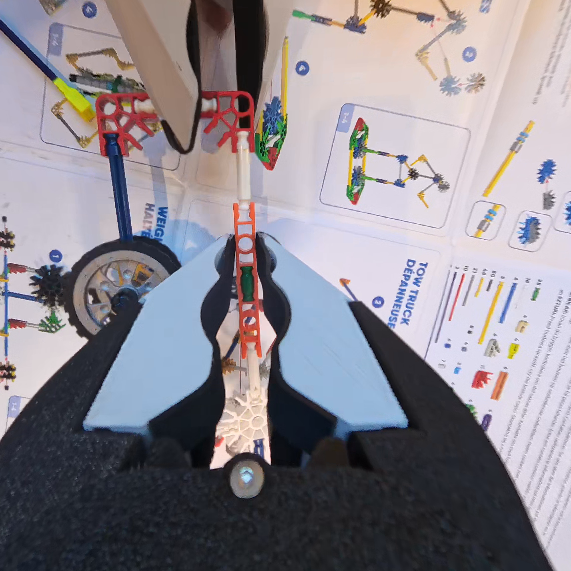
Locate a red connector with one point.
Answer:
(120,122)

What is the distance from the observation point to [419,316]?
0.627 feet

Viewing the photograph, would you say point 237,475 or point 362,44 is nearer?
point 237,475

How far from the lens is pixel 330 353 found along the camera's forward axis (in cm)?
8.1

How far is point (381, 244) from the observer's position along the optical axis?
179 mm

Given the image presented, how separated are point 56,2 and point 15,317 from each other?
15.9 cm

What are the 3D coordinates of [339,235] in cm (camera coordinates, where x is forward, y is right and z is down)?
(17.6, 2.8, -2.7)

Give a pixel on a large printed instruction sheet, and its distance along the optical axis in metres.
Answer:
[365, 218], 0.175 metres

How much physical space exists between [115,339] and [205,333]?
0.023 meters

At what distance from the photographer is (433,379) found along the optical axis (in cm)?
7.8

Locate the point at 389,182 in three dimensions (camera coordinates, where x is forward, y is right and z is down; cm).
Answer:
(17.2, 5.3, -5.4)

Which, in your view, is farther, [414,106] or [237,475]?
[414,106]

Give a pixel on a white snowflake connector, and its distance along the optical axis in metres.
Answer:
(247,417), 0.170 metres

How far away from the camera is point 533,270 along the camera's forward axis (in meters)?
0.192

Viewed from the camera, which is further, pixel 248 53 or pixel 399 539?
pixel 248 53

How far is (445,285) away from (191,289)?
5.81 inches

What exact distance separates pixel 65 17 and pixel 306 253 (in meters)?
0.163

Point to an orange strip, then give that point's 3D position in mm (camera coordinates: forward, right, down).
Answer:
(244, 227), at (146, -20, -27)

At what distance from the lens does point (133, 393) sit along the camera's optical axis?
0.067 metres

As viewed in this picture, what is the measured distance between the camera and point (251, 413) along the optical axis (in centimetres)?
17.0

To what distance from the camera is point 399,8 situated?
0.506ft

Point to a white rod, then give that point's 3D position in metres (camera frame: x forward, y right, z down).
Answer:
(243,172), at (0.138, -0.019, -0.050)
